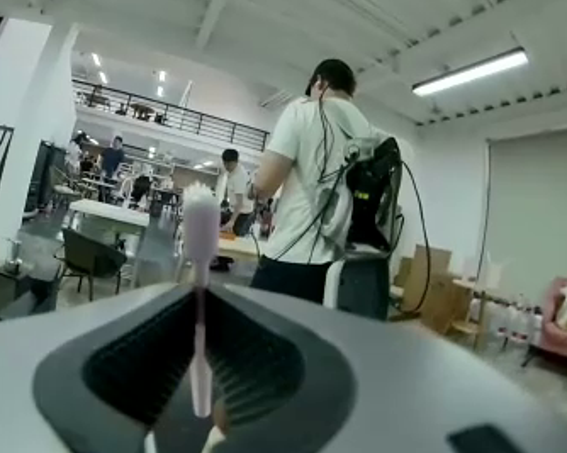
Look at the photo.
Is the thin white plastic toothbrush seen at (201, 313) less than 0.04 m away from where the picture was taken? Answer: no
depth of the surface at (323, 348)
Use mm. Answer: Estimated at 77 mm.
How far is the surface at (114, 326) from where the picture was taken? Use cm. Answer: 6.9 cm from the camera.
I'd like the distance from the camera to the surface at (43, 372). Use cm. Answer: Close to 4.1 cm.
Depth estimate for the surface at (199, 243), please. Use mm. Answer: Roughly 104 mm from the viewpoint.
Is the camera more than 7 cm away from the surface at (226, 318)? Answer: yes
